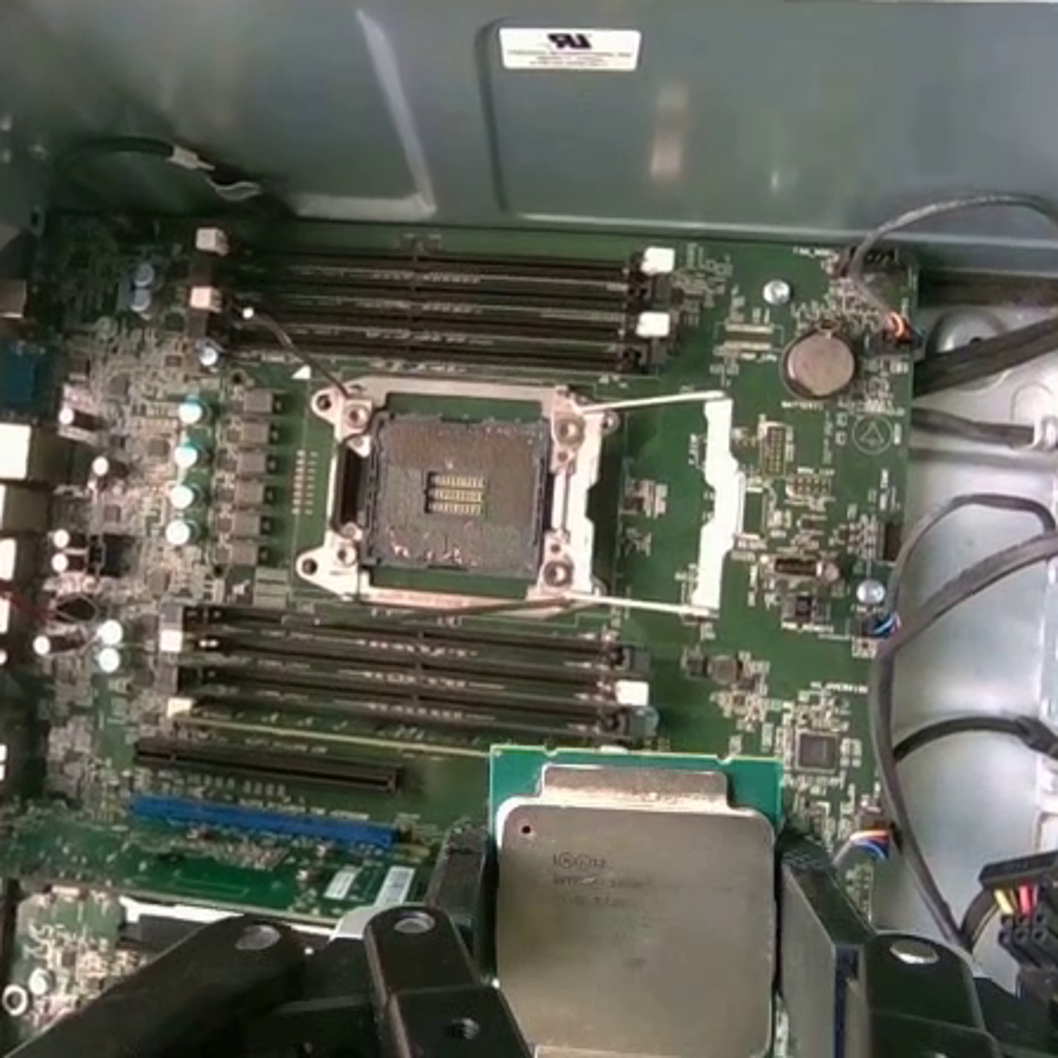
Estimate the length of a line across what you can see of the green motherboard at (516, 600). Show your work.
Real span: about 28.1 cm
Edges: (44, 583), (888, 615)
Span in pixels = sqrt((888 - 44)^2 + (615 - 583)^2) = 845 px
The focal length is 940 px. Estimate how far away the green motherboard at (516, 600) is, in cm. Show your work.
Depth = focal length * real span / span in pixels = 940 * 28.1 / 845 = 31.3 cm
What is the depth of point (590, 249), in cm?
31.3
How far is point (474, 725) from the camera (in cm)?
30.5
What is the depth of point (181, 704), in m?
0.302
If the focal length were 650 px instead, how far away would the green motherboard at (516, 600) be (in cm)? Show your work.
Depth = focal length * real span / span in pixels = 650 * 28.1 / 845 = 21.6 cm
